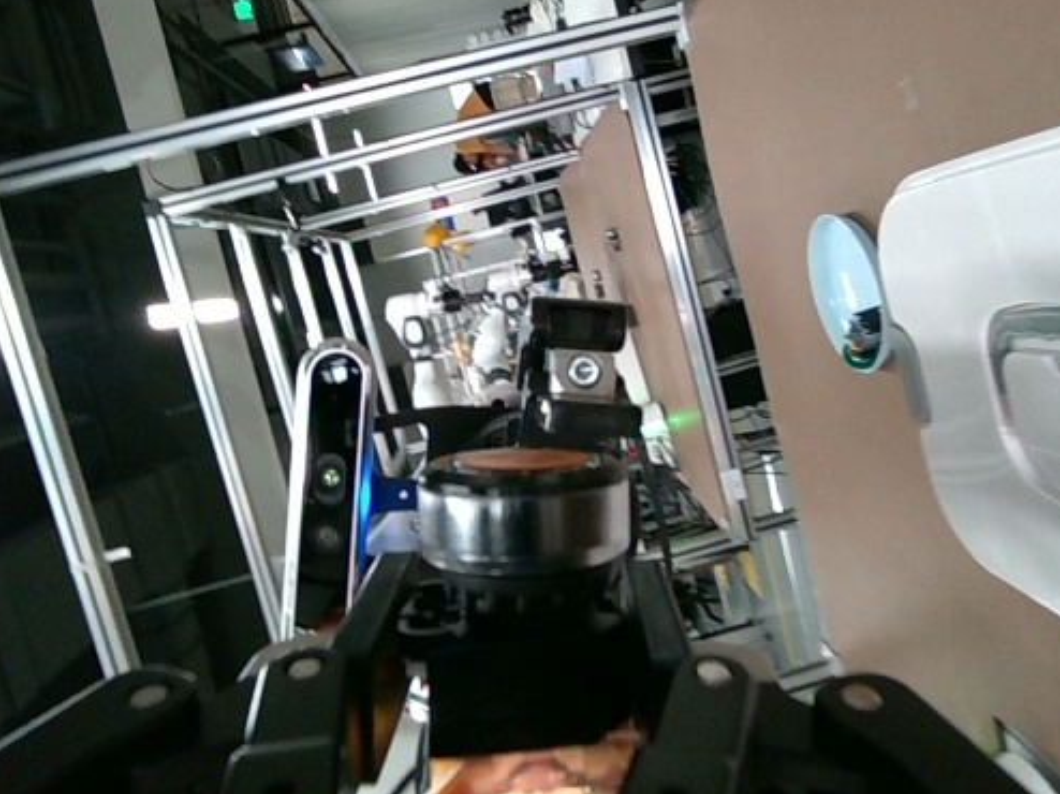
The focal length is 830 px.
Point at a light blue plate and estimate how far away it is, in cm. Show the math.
Pixel: (842, 254)
Opposite edges: (834, 215), (863, 371)
Span in pixels = √((863 − 834)² + (371 − 215)²) = 159 px
Real span ≈ 18.4 cm
Distance from the camera = focal length × real span / span in pixels = 830 × 18.4 / 159 = 96.1 cm
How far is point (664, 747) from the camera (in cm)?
9.4
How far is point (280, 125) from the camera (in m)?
1.41
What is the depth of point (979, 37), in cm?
61.8
